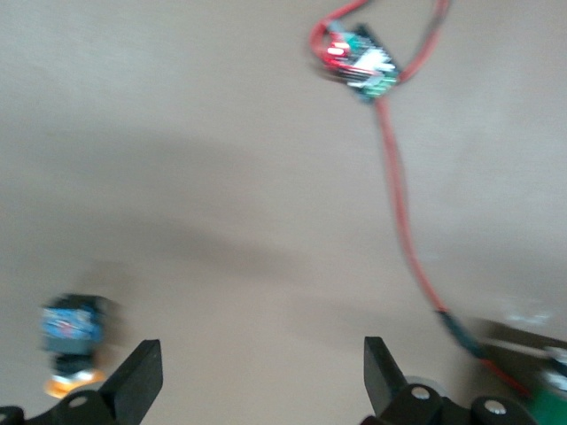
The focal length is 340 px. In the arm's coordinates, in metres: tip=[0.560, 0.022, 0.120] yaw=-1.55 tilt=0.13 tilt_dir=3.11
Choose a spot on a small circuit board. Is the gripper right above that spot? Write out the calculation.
Small circuit board: at (359, 63)
Where the gripper would land: (275, 256)
Gap right in the picture ~ 0.066 m
Gap up in the picture ~ 0.151 m
Picture right, in the arm's axes = (cos(yaw), sin(yaw)) = (cos(-1.55), sin(-1.55)) = (0.021, -1.000)
Picture up, in the arm's axes = (-sin(yaw), cos(yaw)) = (1.000, 0.021)
Move = gap right * picture right + gap up * picture up = 0.066 * (0.021, -1.000) + 0.151 * (1.000, 0.021) = (0.152, -0.063) m
Goal = tip + move = (0.560, 0.022) + (0.152, -0.063) = (0.712, -0.041) m
Distance to move = sqrt(0.152**2 + (-0.063)**2) = 0.165 m
Lined up (within 0.02 m)? 0.165 >= 0.02, so no
